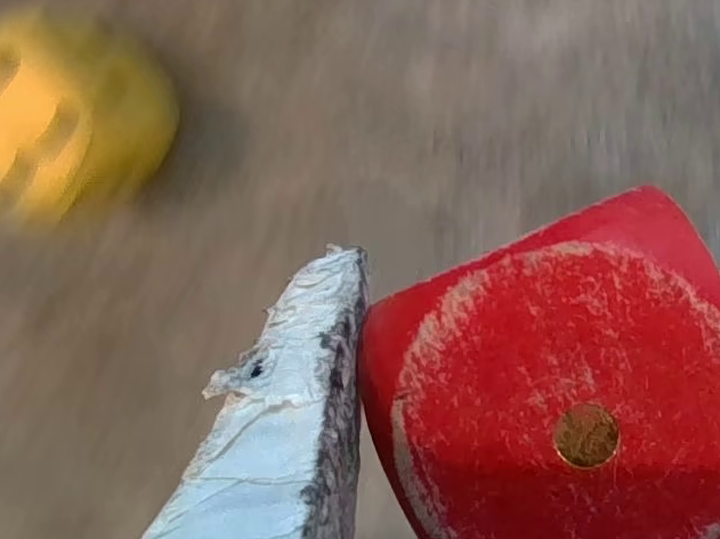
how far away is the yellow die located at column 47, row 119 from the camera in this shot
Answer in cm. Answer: roughly 24.7 centimetres
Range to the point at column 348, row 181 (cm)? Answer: roughly 27.5 centimetres
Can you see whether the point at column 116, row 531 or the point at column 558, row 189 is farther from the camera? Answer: the point at column 116, row 531
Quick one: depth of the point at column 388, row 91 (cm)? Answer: roughly 26.5 centimetres
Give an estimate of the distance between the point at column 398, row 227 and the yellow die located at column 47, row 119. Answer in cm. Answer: roughly 11.4 centimetres
